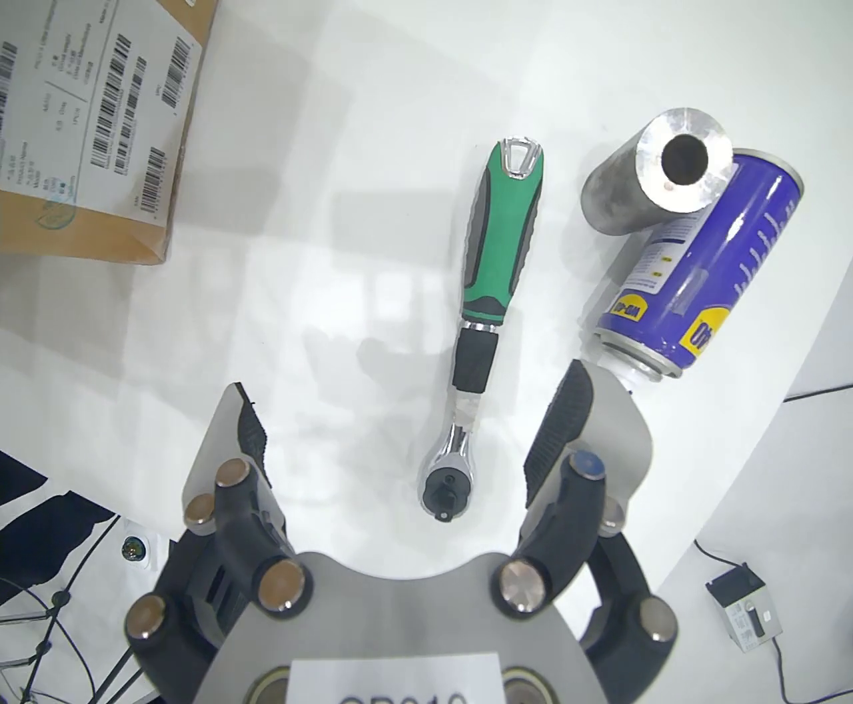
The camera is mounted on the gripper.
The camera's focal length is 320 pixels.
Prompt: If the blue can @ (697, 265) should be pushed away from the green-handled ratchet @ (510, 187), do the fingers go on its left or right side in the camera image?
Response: left

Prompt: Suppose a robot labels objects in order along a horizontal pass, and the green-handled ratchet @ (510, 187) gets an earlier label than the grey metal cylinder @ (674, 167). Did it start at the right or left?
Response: left

